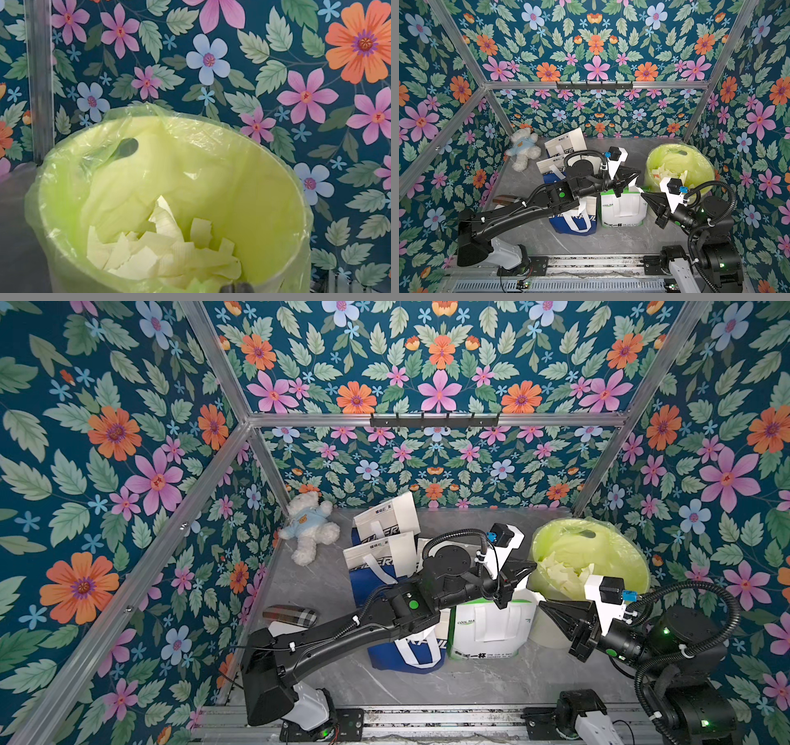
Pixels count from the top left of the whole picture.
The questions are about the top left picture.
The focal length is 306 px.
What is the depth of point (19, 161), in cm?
70.3
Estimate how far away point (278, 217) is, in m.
0.358
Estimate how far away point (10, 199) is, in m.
0.619
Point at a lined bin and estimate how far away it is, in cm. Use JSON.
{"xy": [263, 183], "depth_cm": 39.3}
